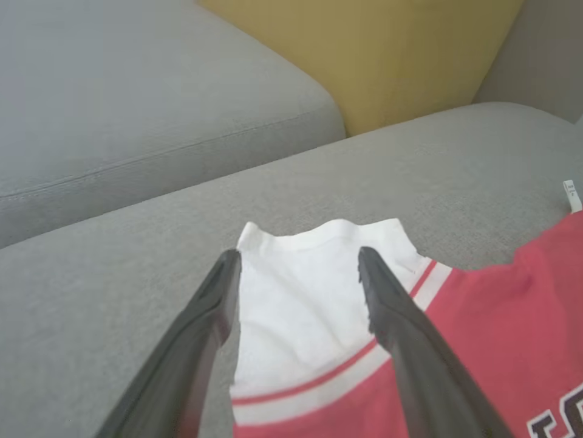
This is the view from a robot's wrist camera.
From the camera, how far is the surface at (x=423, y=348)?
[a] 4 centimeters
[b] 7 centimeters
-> [b]
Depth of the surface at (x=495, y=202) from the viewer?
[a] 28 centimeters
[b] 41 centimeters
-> [a]
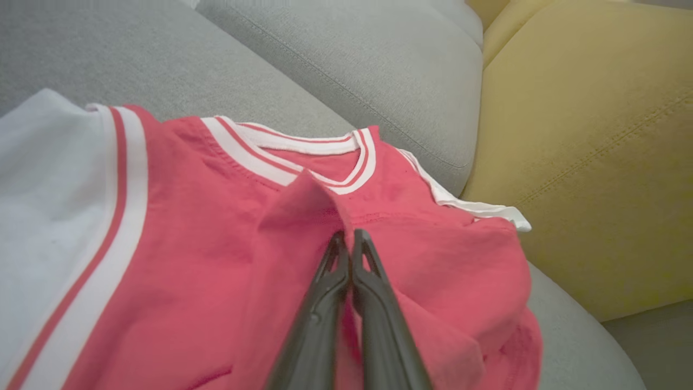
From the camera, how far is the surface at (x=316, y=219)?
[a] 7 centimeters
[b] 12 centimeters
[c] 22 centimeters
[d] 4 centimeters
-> [b]
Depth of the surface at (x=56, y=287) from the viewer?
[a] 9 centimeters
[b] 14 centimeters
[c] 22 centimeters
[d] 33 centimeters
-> [a]
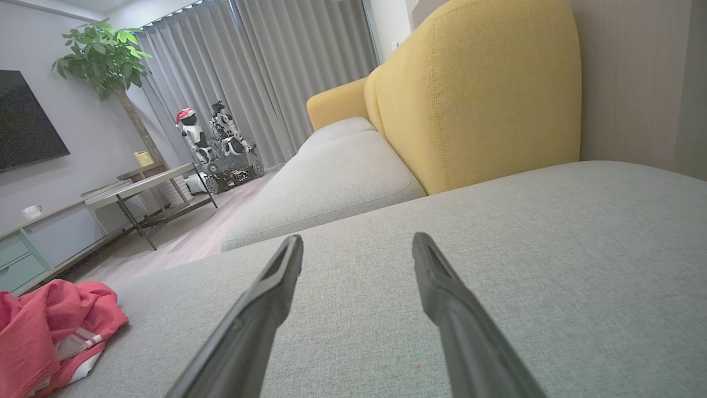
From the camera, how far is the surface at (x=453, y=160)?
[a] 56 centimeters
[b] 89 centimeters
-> [a]
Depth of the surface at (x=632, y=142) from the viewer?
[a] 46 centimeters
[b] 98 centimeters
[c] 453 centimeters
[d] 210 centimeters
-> [a]
